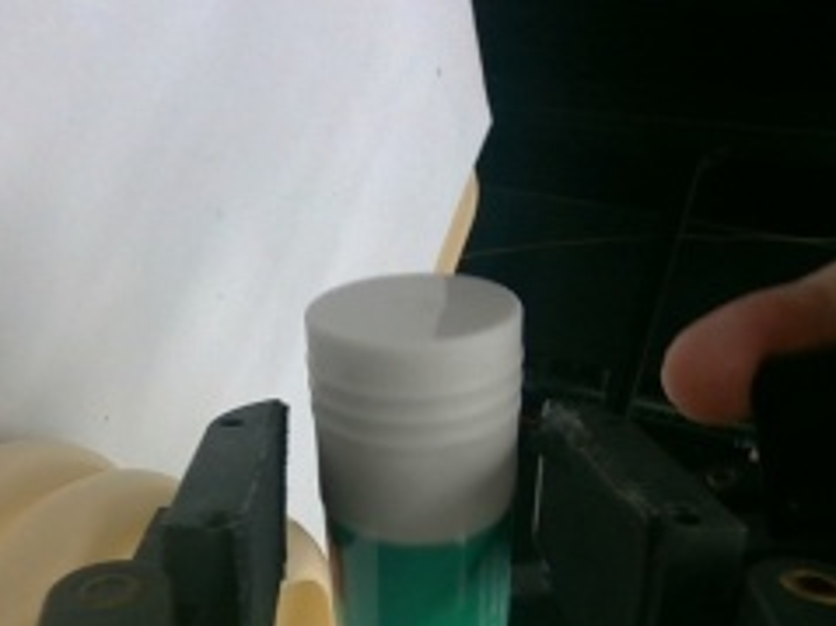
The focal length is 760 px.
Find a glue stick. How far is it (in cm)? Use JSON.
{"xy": [414, 333], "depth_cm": 8.9}
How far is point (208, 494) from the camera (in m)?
0.077
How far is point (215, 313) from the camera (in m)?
0.296
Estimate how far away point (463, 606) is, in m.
0.099
